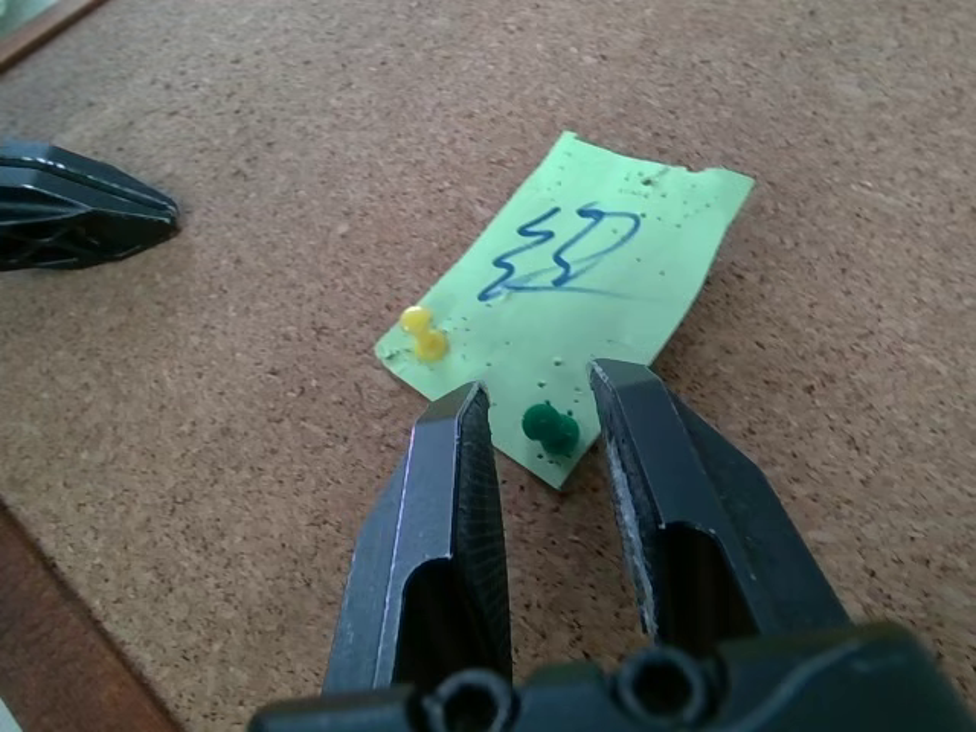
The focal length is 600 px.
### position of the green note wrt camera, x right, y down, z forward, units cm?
2.5, -1.9, 13.9

